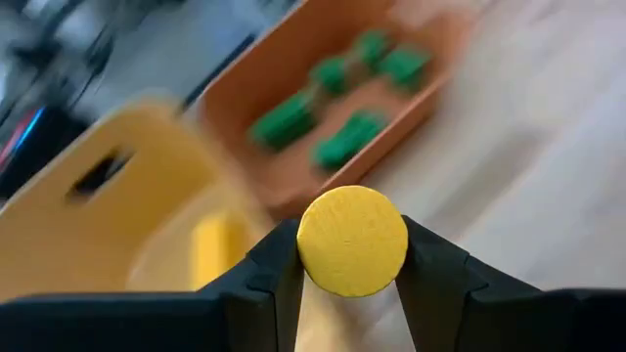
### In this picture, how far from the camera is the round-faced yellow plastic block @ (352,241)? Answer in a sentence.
From the lens, the round-faced yellow plastic block @ (352,241) is about 8.3 cm away.

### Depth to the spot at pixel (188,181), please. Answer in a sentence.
The spot at pixel (188,181) is at a depth of 29.6 cm.

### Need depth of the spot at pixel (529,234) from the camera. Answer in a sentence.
Seen from the camera, the spot at pixel (529,234) lies at a depth of 23.1 cm.

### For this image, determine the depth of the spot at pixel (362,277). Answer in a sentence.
Measured from the camera, the spot at pixel (362,277) is 8.2 cm away.

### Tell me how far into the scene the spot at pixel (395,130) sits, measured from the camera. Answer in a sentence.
In this image, the depth of the spot at pixel (395,130) is roughly 25.9 cm.

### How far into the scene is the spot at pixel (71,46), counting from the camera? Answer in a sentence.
Measured from the camera, the spot at pixel (71,46) is 251.2 cm away.

